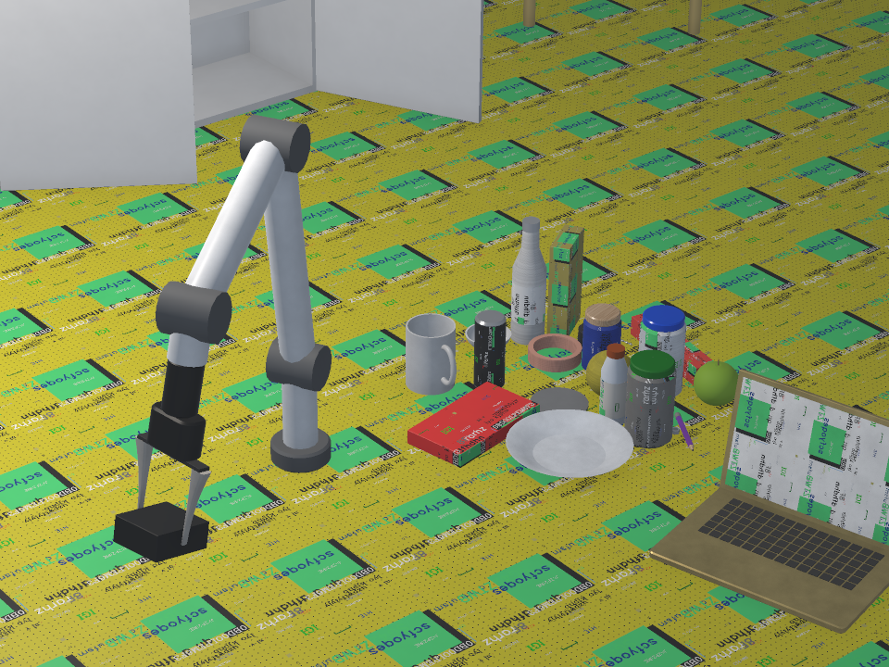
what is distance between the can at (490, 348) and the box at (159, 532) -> Best guess: 0.84 metres.
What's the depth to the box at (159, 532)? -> Roughly 3.31 metres from the viewpoint.
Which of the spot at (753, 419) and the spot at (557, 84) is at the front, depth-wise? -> That's the spot at (753, 419).
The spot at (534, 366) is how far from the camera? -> 4.06 metres from the camera.
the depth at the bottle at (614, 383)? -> The bottle at (614, 383) sits about 3.86 metres away.
